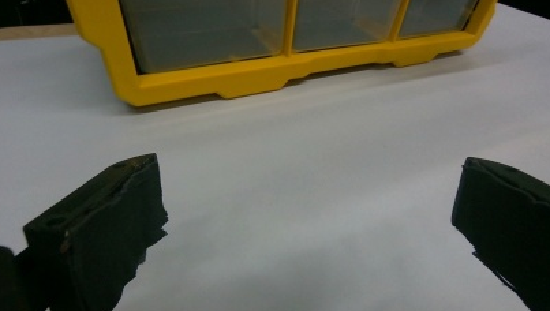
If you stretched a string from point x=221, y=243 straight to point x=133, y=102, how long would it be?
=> 12.2 centimeters
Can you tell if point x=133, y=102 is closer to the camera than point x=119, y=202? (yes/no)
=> no
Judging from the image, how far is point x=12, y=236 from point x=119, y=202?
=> 10.7 centimeters
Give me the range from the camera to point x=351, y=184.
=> 18.3 centimeters
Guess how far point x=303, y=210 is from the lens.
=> 16.5 centimeters
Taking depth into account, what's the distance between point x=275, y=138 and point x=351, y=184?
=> 6.2 centimeters
